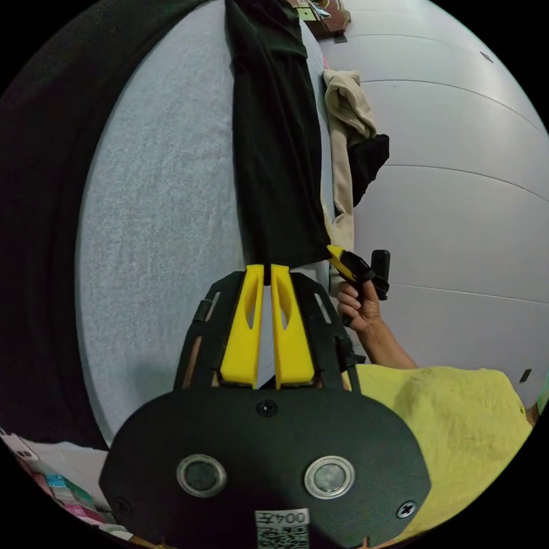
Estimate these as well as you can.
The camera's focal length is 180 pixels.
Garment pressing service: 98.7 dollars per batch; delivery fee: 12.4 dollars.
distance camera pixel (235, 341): 73 mm
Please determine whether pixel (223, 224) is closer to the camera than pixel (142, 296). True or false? false
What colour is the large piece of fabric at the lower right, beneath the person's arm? The fabric at the lower right is yellow.
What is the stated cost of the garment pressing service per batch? 98.7 dollars
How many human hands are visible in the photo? One hand
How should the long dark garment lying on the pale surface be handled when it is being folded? Grip it gently by its edges and keep the fabric flat so that it does not crease.
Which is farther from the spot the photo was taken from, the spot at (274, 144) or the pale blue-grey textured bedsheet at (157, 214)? the spot at (274, 144)
